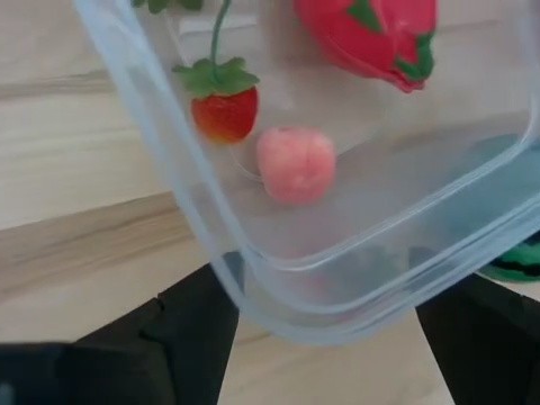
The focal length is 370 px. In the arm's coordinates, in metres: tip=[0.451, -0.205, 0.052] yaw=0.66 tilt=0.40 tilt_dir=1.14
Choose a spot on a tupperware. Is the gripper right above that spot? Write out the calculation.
Tupperware: at (474, 155)
Going straight down, the gripper lands at: (278, 232)
Gap right in the picture: about 0.105 m
Gap up in the picture: about 0.031 m
Picture right, in the arm's axes = (cos(yaw), sin(yaw)) = (cos(0.66), sin(0.66)) = (0.790, 0.613)
Picture up, in the arm's axes = (-sin(yaw), cos(yaw)) = (-0.613, 0.790)
Move = gap right * picture right + gap up * picture up = 0.105 * (0.790, 0.613) + 0.031 * (-0.613, 0.790) = (0.064, 0.089) m
Target = tip + move = (0.451, -0.205) + (0.064, 0.089) = (0.515, -0.116) m
Length of the move = sqrt(0.064^2 + 0.089^2) = 0.110 m
Lined up (within 0.02 m)? 0.110 >= 0.02, so no
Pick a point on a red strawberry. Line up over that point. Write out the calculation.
Red strawberry: at (221, 86)
Going straight down, the gripper lands at: (278, 232)
Gap right in the picture: about -0.024 m
Gap up in the picture: about 0.057 m
Picture right, in the arm's axes = (cos(yaw), sin(yaw)) = (cos(0.66), sin(0.66)) = (0.790, 0.613)
Picture up, in the arm's axes = (-sin(yaw), cos(yaw)) = (-0.613, 0.790)
Move = gap right * picture right + gap up * picture up = -0.024 * (0.790, 0.613) + 0.057 * (-0.613, 0.790) = (-0.054, 0.030) m
Target = tip + move = (0.451, -0.205) + (-0.054, 0.030) = (0.397, -0.175) m
Length of the move = sqrt((-0.054)^2 + 0.030^2) = 0.062 m
Already lined up (within 0.02 m)? 0.062 >= 0.02, so no
